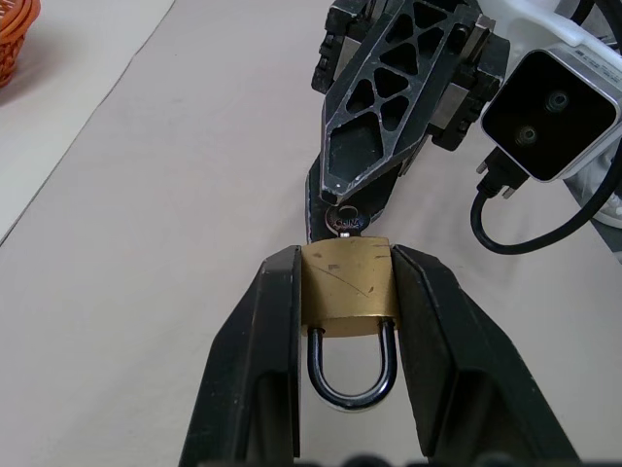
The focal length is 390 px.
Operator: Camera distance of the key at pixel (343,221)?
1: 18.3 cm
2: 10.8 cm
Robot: 2: 10.8 cm
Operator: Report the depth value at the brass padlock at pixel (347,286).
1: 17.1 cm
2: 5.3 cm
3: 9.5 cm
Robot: 3: 9.5 cm
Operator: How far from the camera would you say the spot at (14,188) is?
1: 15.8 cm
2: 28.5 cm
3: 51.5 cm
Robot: 2: 28.5 cm
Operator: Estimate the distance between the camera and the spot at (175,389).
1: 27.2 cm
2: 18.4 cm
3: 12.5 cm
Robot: 2: 18.4 cm
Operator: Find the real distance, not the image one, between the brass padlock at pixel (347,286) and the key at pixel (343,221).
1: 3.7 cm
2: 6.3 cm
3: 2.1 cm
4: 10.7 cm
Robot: 3: 2.1 cm
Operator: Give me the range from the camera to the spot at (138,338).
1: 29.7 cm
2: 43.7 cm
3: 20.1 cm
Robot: 3: 20.1 cm
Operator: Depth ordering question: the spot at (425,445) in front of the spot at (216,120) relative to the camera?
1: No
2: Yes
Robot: 2: Yes
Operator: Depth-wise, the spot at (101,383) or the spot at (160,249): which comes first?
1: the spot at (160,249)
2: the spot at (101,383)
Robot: 2: the spot at (101,383)
